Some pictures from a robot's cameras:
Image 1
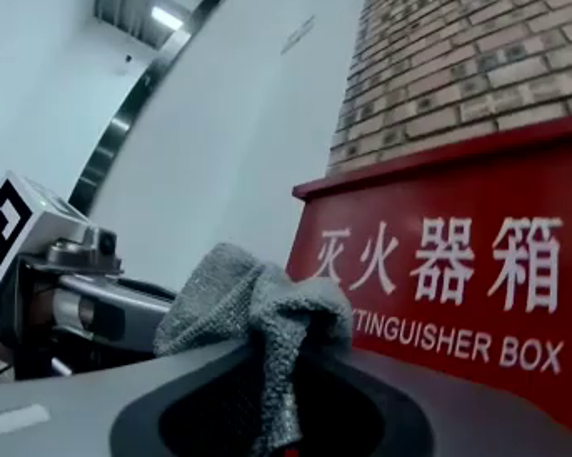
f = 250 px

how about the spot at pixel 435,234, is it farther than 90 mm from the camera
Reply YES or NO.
YES
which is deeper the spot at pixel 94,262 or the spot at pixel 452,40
the spot at pixel 452,40
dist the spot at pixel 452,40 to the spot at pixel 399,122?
~259 mm
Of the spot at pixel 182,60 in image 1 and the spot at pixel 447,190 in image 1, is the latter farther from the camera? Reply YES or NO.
NO
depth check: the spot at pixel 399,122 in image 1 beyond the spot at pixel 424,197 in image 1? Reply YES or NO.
YES
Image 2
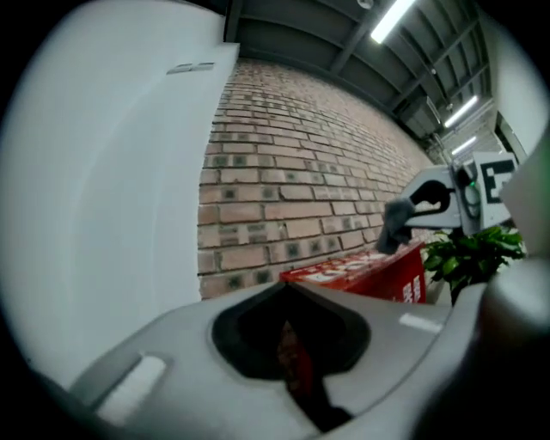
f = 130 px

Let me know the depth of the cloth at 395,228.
~138 mm
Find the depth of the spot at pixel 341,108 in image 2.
~828 mm
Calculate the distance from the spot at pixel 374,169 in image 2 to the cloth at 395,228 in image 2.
~689 mm
